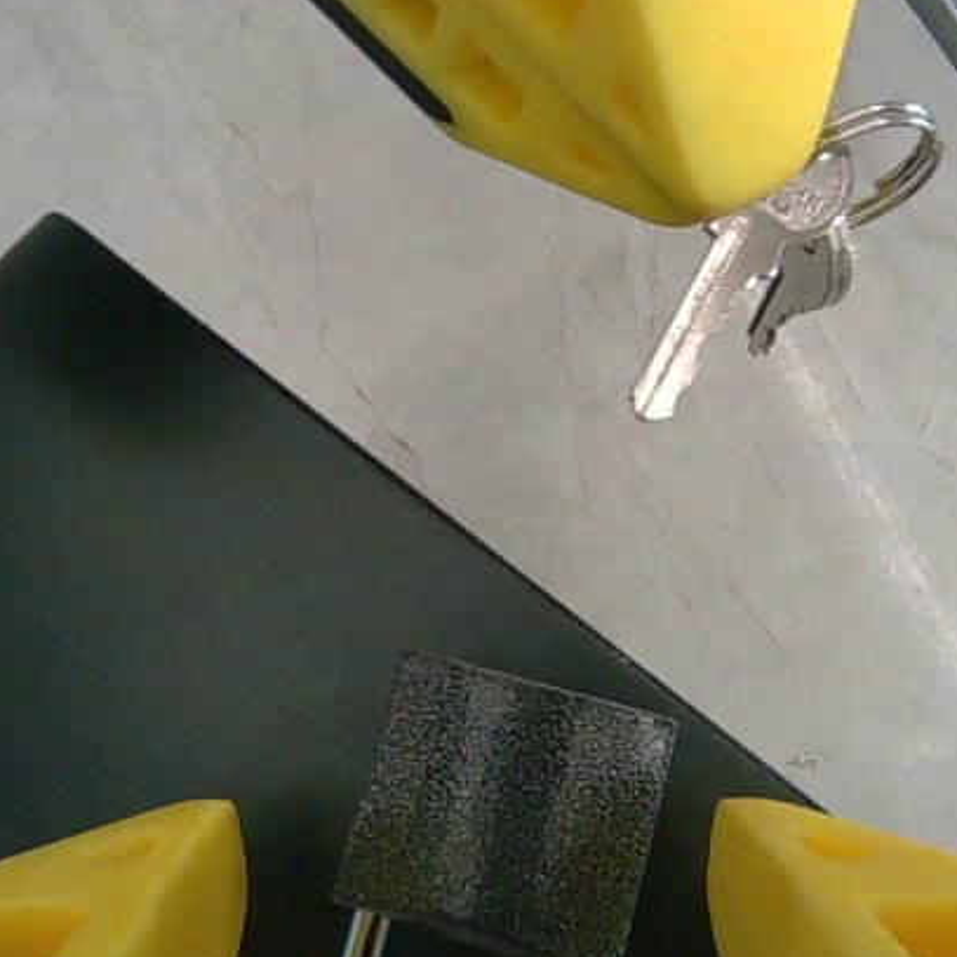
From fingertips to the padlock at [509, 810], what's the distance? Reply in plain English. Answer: The gap from the gripper tips to the padlock at [509, 810] is around 0.5 centimetres.
